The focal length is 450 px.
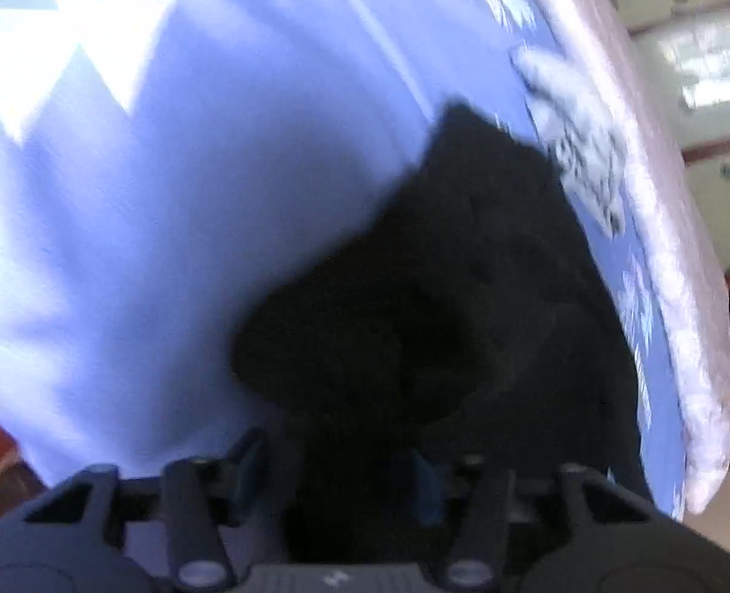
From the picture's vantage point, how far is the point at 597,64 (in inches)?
27.34

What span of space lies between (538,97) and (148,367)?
496 millimetres

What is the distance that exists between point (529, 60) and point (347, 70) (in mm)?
319

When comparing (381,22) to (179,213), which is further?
(381,22)

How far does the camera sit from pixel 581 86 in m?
0.41

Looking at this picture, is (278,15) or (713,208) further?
(713,208)

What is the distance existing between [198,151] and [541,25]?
729 millimetres

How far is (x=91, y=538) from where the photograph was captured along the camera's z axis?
0.06 meters

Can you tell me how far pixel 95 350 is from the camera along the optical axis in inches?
4.90

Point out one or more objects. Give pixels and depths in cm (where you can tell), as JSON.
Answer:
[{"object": "black pants", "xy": [445, 293]}, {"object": "crumpled grey cloth", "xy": [588, 153], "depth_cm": 42.7}, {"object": "blue bedsheet", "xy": [155, 232], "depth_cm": 14.5}]

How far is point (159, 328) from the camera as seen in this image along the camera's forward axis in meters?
0.14

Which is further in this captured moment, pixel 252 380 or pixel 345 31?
pixel 345 31

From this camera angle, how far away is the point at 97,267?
0.425ft

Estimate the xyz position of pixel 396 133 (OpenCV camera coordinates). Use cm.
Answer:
(2.0, -9.7, 25.7)

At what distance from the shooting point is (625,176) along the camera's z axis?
749 millimetres

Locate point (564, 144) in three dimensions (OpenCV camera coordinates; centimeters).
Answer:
(22.3, -17.2, 45.1)

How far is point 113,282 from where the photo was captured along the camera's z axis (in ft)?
0.43

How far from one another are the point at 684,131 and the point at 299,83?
2.25m
